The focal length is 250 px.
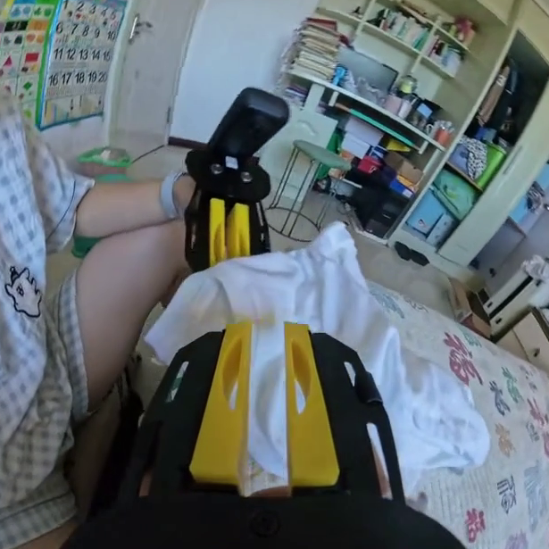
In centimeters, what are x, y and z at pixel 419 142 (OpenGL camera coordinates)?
(122.5, 120.0, -185.7)

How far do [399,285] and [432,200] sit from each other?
3.304 ft

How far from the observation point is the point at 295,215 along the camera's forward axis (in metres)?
1.964

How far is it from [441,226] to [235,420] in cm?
276.5

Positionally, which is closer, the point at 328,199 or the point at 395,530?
the point at 395,530

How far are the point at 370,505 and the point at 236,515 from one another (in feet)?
0.100

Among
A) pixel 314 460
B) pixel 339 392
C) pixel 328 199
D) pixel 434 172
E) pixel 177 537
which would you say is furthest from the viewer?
pixel 328 199

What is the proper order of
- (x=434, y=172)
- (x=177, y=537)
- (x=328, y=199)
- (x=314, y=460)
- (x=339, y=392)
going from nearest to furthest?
(x=177, y=537) → (x=314, y=460) → (x=339, y=392) → (x=434, y=172) → (x=328, y=199)

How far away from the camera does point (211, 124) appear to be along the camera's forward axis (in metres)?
2.325

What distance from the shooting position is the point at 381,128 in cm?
186.1

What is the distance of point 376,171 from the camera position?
223.2 centimetres

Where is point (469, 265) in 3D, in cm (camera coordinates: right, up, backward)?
(218.7, 21.2, -236.6)

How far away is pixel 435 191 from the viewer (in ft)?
6.596

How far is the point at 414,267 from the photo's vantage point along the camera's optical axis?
7.066ft

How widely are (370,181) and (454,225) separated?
0.950 metres

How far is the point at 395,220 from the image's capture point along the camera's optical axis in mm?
2114

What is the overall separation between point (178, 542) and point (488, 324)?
237.4 centimetres

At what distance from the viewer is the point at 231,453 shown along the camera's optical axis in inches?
2.13

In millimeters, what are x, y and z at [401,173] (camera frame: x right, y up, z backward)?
(1050, 889, -1920)

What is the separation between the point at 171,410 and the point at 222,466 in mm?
26

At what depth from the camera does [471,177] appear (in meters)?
1.815

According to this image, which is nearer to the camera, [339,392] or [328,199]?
[339,392]

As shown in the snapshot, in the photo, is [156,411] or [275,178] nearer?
[156,411]
